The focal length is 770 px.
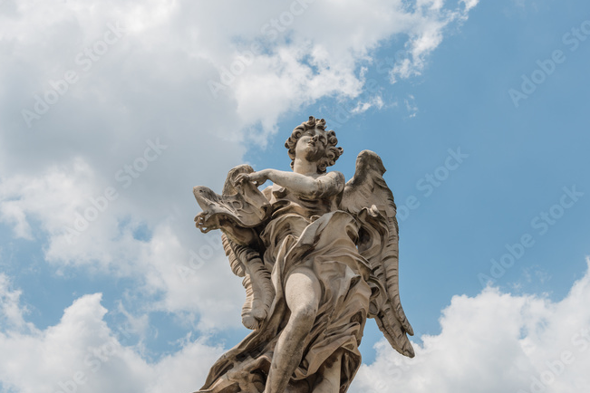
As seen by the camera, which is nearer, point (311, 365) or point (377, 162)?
point (311, 365)

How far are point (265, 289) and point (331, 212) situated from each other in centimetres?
104

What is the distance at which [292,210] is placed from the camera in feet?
26.6

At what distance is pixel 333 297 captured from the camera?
24.4 ft

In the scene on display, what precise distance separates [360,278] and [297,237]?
0.78m

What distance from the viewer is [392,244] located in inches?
329

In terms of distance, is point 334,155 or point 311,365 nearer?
point 311,365

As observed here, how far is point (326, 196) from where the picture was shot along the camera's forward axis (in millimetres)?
8103

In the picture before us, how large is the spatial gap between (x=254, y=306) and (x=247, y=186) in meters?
1.33

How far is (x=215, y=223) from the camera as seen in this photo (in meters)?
8.09

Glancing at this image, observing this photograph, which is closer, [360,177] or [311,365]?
[311,365]

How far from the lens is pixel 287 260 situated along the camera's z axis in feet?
25.0

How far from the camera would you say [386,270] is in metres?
8.26

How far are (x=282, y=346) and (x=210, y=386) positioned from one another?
2.99 ft

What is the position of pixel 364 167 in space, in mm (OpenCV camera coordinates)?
(784, -331, 8637)

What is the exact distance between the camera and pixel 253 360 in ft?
24.2

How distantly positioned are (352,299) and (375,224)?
3.55ft

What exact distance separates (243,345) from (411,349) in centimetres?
185

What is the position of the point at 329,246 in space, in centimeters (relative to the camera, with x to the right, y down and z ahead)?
(35, 51, 775)

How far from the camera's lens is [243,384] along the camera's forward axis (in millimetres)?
7365

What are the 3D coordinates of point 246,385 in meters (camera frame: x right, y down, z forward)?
(-0.46, 1.82, 7.36)
